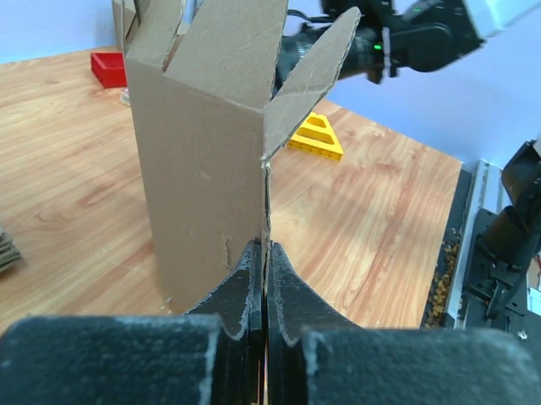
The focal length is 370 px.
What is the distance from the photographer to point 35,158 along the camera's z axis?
16.64 inches

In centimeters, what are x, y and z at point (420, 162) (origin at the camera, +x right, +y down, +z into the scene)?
(27.0, -7.2, 65.8)

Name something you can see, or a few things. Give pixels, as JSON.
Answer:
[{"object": "sheet", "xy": [199, 152]}]

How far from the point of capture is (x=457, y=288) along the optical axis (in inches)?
16.80

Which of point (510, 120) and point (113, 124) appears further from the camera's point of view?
point (510, 120)

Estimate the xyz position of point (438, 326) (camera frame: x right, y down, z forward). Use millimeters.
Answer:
(178, 132, 386)

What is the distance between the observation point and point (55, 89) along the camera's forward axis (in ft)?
1.808

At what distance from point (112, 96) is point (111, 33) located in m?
0.239

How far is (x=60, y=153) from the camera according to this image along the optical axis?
0.439 meters

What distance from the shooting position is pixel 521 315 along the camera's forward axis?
0.407 meters

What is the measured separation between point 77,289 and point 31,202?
125 millimetres

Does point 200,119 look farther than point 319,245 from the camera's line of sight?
No

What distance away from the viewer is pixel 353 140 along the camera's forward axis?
0.659 meters

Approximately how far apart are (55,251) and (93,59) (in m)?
0.399

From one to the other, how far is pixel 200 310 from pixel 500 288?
1.494 ft

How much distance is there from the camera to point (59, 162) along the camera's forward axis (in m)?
0.428

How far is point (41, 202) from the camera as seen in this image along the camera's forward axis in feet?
1.226

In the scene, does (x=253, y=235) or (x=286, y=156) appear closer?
(x=253, y=235)
